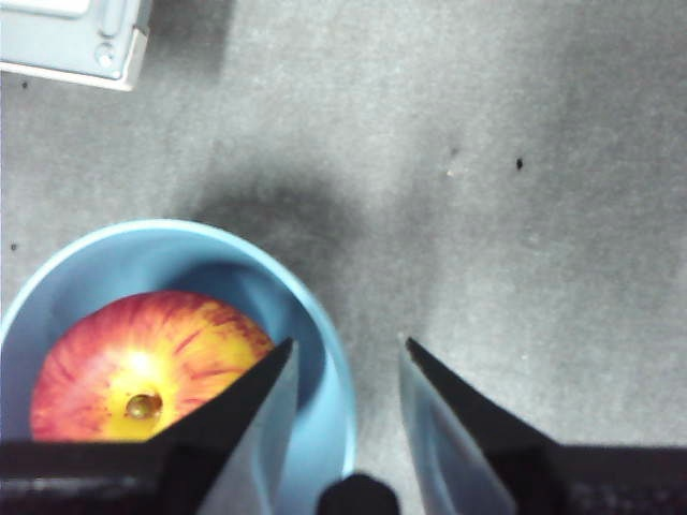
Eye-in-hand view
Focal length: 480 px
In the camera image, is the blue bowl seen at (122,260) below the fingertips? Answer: No.
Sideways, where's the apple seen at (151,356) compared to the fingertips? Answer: About 5.7 centimetres to the left.
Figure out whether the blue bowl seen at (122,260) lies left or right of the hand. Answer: Hmm, left.
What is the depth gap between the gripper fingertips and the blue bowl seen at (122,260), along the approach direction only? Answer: That'd be 4.0 centimetres.
